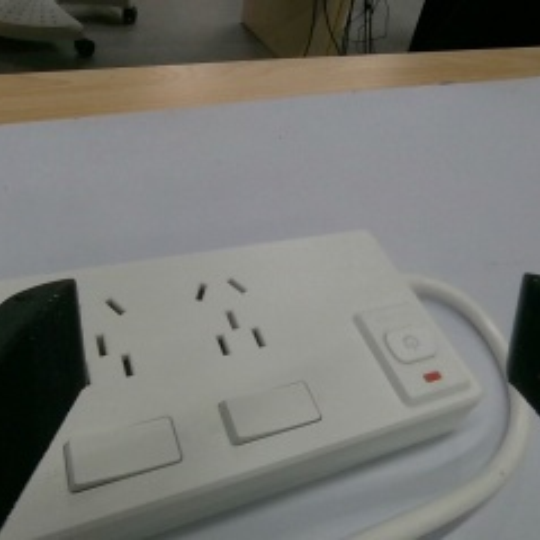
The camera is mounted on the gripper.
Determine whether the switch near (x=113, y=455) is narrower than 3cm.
Yes.
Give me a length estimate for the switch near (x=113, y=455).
Somewhere around 2.8cm.
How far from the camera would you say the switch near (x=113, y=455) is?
It's about 13.0cm away.
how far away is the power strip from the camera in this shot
The camera is 15.8cm from the power strip.
